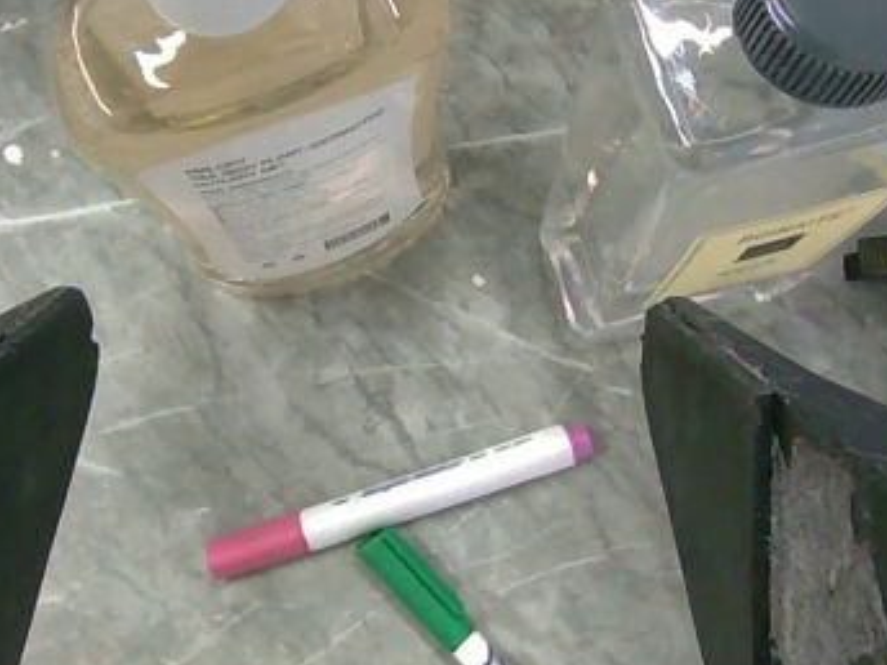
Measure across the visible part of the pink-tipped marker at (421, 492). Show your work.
Physical span ≈ 12.2 cm
Opposite edges: (211, 563), (592, 436)
Span in pixels = √((592 - 211)² + (563 - 436)²) = 402 px
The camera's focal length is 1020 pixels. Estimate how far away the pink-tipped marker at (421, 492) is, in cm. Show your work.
Distance from the camera = focal length · physical span / span in pixels = 1020 · 12.2 / 402 = 31.0 cm
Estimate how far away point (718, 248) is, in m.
0.230
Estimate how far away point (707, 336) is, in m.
0.126
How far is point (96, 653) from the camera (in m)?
0.307
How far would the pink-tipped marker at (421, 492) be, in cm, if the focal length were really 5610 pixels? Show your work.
Distance from the camera = focal length · physical span / span in pixels = 5610 · 12.2 / 402 = 170.3 cm
